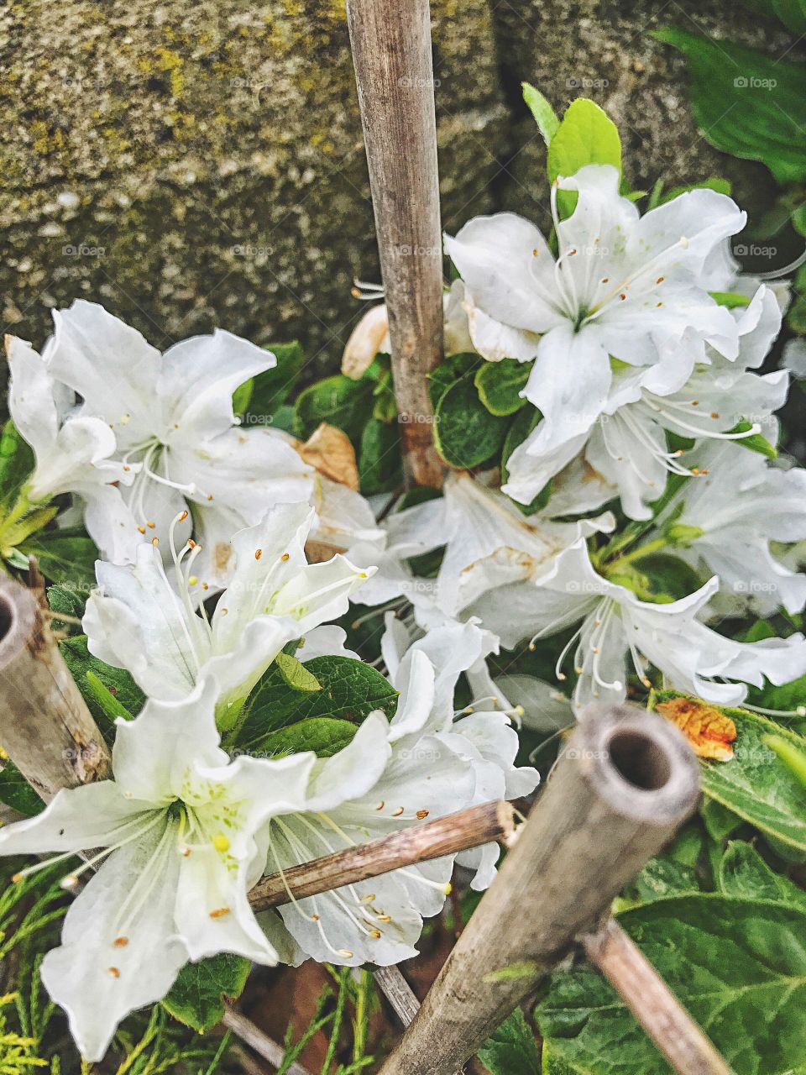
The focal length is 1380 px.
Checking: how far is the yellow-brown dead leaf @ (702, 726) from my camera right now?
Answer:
~37.7 cm
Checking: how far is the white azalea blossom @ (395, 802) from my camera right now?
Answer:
~29.7 cm
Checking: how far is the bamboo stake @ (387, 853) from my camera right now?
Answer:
~27.1 cm
